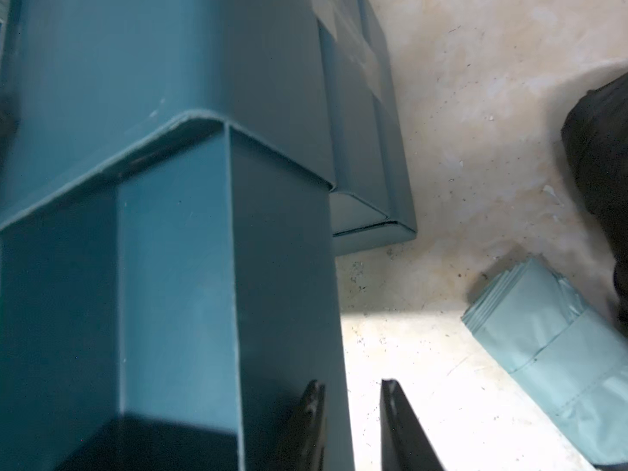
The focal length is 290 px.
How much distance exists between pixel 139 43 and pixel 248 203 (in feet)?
0.21

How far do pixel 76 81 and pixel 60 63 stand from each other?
2.2 centimetres

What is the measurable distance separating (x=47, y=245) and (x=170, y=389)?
0.337 ft

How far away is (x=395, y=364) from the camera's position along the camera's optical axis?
25.5 centimetres

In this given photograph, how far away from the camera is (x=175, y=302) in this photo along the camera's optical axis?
18.0cm

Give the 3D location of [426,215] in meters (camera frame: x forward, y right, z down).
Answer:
(0.255, 0.104, -0.017)

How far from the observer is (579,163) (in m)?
0.17

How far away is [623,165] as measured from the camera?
5.89 inches

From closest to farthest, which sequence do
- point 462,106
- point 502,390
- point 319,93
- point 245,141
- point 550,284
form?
point 245,141 → point 319,93 → point 550,284 → point 502,390 → point 462,106

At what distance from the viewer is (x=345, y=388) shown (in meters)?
0.11

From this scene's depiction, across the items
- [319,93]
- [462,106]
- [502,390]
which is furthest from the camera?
[462,106]

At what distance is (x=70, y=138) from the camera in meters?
0.12

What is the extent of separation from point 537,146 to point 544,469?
0.730 feet

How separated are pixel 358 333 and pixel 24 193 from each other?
0.24m

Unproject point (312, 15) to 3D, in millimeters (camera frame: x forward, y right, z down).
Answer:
(141, 0, -101)

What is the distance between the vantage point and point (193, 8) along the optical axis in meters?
0.09

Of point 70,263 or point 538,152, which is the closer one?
point 70,263

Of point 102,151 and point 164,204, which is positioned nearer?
point 102,151

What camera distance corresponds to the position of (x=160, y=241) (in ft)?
0.62

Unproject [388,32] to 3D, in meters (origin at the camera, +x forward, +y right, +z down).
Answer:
(0.298, 0.081, -0.201)

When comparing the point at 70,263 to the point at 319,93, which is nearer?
the point at 319,93

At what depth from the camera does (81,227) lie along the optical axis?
0.633ft

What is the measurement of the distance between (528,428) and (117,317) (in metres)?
0.29
